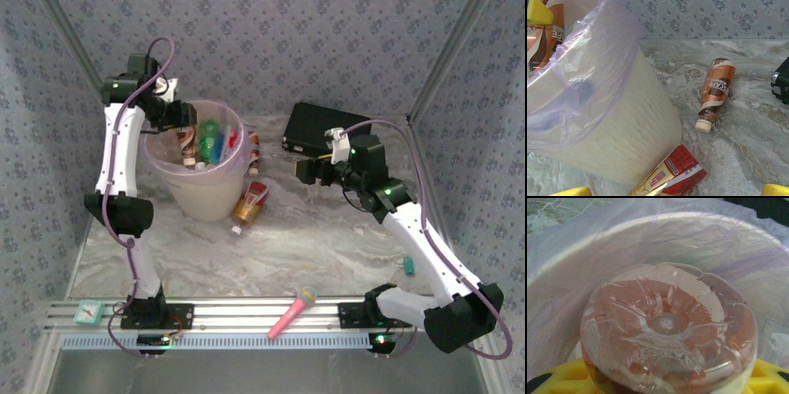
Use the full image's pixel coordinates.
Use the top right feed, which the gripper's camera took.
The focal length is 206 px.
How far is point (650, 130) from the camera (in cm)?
34.0
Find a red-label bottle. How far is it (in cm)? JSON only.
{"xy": [663, 186], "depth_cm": 34.1}
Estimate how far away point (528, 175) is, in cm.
60.6
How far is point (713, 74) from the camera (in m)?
0.437
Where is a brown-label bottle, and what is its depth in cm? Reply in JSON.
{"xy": [716, 89], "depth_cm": 42.4}
